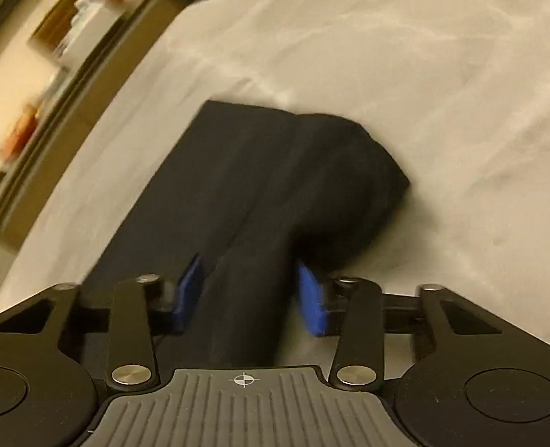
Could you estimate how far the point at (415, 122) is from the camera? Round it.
17 centimeters
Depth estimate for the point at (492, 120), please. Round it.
14 centimeters
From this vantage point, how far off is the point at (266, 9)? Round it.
31 centimeters
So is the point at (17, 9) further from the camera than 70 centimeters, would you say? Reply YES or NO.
YES
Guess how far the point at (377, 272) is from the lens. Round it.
15 centimeters
